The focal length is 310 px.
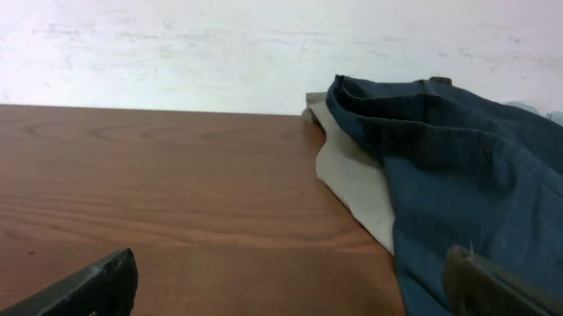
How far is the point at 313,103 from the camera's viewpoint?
554 mm

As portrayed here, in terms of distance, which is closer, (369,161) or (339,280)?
(339,280)

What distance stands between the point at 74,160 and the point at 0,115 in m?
0.261

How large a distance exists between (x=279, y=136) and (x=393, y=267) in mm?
292

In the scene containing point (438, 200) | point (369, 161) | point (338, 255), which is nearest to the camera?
point (438, 200)

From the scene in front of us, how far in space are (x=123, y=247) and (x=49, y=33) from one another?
457 mm

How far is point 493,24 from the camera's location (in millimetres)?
509

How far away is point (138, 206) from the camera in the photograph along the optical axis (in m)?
0.368

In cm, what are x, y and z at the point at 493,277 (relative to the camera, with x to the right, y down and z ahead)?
(5.1, 2.9, 7.4)

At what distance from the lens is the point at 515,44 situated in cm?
52.3

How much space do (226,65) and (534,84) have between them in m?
0.562

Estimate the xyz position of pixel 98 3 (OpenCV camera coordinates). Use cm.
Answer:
(-30.3, -25.6, 51.8)

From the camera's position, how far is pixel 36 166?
17.06 inches

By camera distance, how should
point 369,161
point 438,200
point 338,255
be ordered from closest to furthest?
point 438,200
point 338,255
point 369,161

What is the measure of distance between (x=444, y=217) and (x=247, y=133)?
351 millimetres

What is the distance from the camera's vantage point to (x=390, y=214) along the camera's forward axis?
33.3 cm

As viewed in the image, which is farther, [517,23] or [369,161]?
[517,23]

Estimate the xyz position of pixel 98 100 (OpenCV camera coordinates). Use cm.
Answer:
(-35.4, -11.2, 60.7)

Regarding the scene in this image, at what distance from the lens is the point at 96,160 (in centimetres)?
45.0

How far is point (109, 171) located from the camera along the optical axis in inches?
16.80

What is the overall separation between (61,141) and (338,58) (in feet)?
1.556

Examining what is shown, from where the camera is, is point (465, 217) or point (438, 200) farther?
point (438, 200)

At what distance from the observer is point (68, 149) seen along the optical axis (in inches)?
18.67
